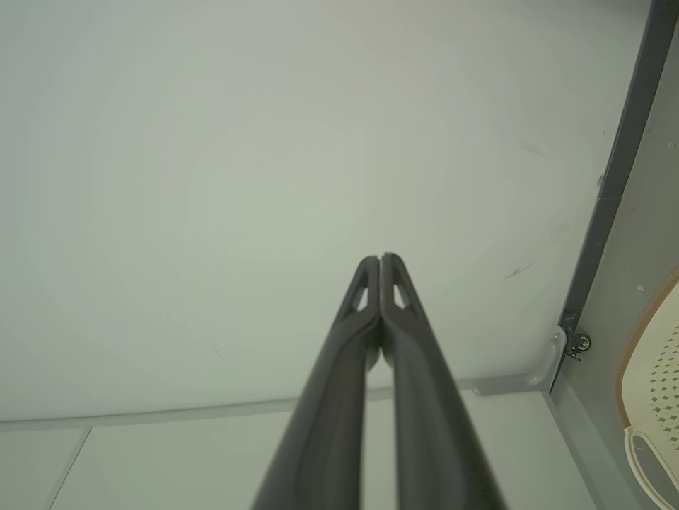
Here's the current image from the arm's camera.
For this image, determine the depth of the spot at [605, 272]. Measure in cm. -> 63.1 cm
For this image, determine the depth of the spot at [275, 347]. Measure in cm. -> 78.3 cm
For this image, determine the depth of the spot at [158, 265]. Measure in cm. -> 64.9 cm
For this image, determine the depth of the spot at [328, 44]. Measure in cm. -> 44.8 cm
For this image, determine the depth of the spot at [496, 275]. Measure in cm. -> 67.4 cm
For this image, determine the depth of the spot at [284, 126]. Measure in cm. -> 51.1 cm
